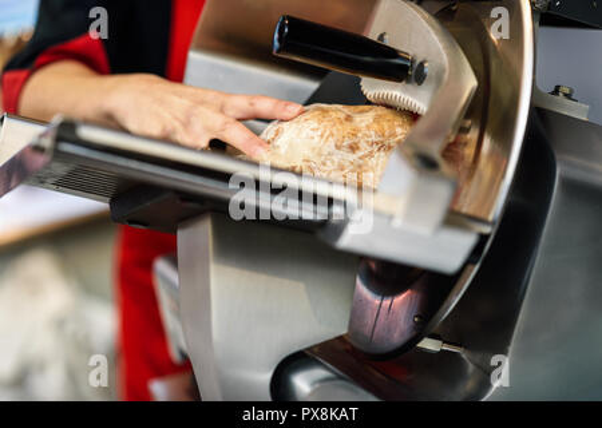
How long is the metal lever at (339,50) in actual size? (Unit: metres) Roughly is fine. 0.11 metres
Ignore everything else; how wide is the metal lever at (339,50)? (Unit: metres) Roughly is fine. 0.03 metres
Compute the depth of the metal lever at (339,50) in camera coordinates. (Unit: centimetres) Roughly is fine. 73 centimetres
